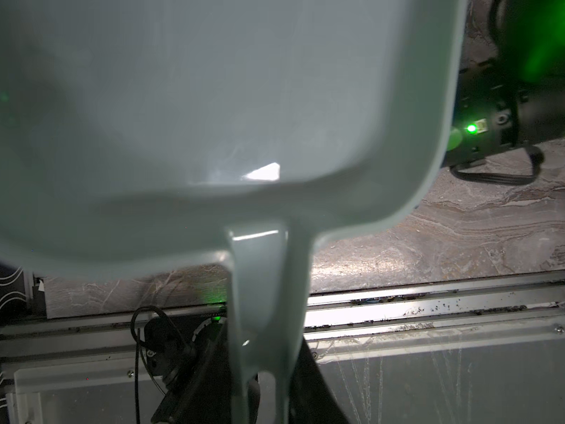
Query: What is the distance between the camera and the table at (x=462, y=227)? [cm] No need to be exact. Digits only.
Result: 36
Query: Need depth of the rail at (x=425, y=308) from the camera. [cm] No need to be exact. Digits only.
Result: 36
Query: camera to the surface at (x=232, y=133) distance pls
[cm] No need to be exact. Digits only.
Result: 6
Query: In three-dimensional space, how far apart are the table at (x=462, y=227) and the rail at (x=425, y=308)? [cm] No need to be exact. Digits only.
Result: 12
Query: What is the true 3D distance from the surface at (x=248, y=106) to the surface at (x=375, y=293)? [cm] No need to be exact. Digits only.
Result: 35
Query: Judging by depth only, is the surface at (x=189, y=382) nearer to the viewer than the surface at (x=283, y=335)?
Result: No
